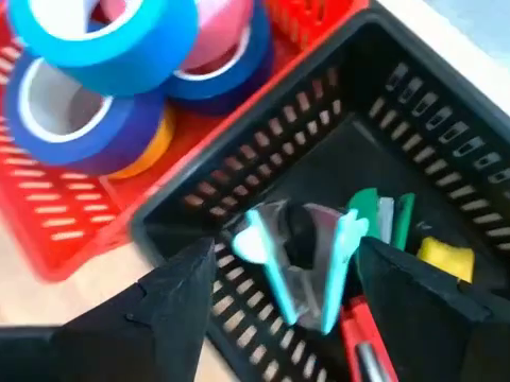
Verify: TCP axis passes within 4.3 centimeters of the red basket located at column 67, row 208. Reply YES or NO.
NO
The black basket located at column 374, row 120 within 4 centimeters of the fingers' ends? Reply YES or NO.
NO
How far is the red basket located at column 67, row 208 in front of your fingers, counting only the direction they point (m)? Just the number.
0.045
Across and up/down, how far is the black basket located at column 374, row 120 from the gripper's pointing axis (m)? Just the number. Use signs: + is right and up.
[0.040, 0.032]
